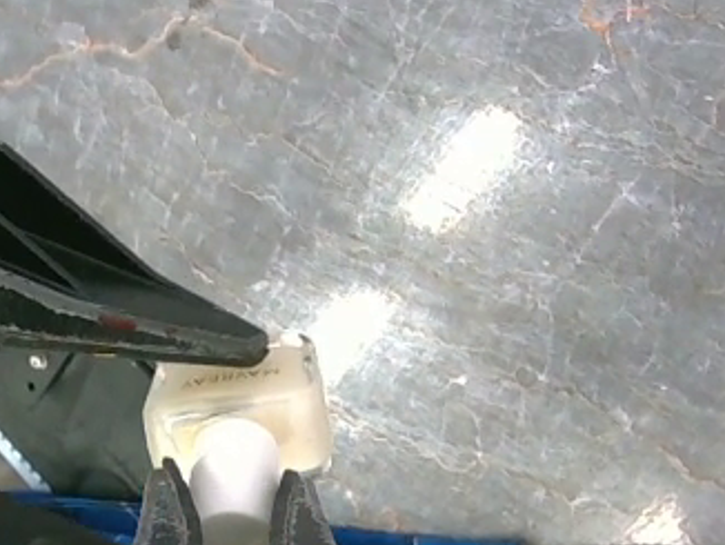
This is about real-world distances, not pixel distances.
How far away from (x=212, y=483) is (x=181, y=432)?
0.077 ft

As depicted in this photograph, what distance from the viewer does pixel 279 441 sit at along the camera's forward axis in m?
0.163

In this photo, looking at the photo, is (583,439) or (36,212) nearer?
(36,212)

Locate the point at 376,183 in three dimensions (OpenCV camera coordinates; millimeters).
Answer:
(6, -47, 482)

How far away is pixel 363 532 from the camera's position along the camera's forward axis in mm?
480

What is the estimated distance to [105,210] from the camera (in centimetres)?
54.6

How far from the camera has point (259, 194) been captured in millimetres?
507

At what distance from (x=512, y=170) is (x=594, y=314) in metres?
0.083

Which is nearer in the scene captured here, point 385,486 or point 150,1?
point 385,486

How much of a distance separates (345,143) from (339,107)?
0.77 inches

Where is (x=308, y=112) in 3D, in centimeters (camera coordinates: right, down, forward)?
(-3.1, -8.8, 49.5)

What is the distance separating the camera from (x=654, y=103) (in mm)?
433

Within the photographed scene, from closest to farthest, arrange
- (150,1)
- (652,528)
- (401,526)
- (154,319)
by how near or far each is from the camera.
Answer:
(154,319), (652,528), (401,526), (150,1)

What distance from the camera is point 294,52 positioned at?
0.497 m

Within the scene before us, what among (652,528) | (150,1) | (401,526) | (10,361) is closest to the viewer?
(652,528)

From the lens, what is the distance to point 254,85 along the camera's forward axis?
50.7cm

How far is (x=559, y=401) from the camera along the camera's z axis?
449mm

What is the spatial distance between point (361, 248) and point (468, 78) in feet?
0.336

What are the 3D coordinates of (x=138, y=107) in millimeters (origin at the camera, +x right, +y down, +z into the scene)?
(-138, -101, 535)

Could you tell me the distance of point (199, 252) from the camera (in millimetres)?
521

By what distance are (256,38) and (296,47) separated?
0.085ft

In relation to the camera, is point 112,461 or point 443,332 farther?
point 112,461

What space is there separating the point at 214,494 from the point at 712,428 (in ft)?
1.153
